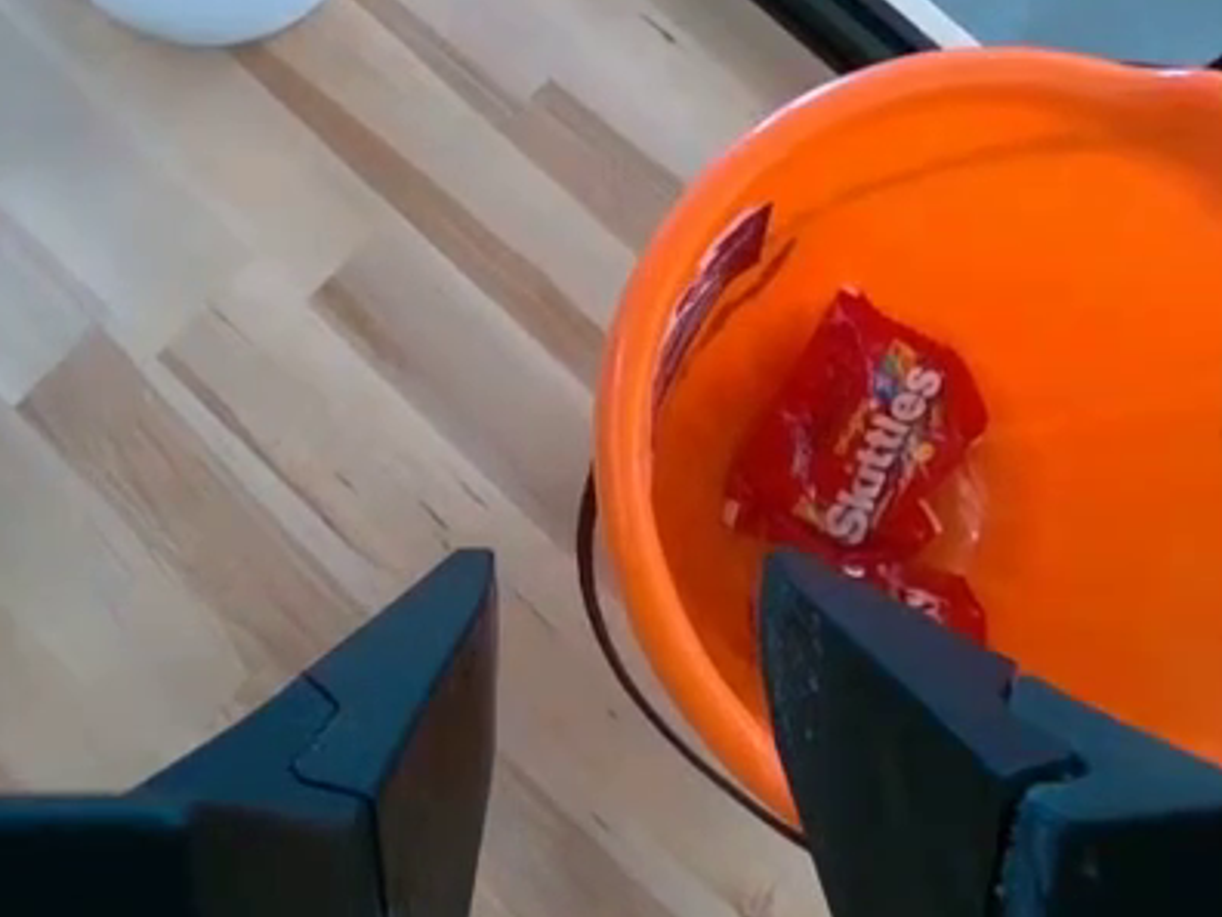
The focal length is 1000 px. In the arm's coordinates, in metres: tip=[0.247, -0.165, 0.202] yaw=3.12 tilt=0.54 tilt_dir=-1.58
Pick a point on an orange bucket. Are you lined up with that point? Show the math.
Orange bucket: pixel (1026, 421)
Going straight down, the gripper lands at: (608, 591)
Offset right in the picture ≈ 0.132 m
Offset up in the picture ≈ 0.051 m
Picture right, in the arm's axes = (cos(yaw), sin(yaw)) = (cos(3.12), sin(3.12)) = (-1.000, 0.022)
Picture up, in the arm's axes = (-sin(yaw), cos(yaw)) = (-0.022, -1.000)
Move = offset right * picture right + offset up * picture up = 0.132 * (-1.000, 0.022) + 0.051 * (-0.022, -1.000) = (-0.133, -0.048) m
Goal = tip + move = (0.247, -0.165) + (-0.133, -0.048) = (0.114, -0.213) m
Distance to move = sqrt((-0.133)^2 + (-0.048)^2) = 0.141 m
Lined up (within 0.02 m)? 0.141 >= 0.02, so no
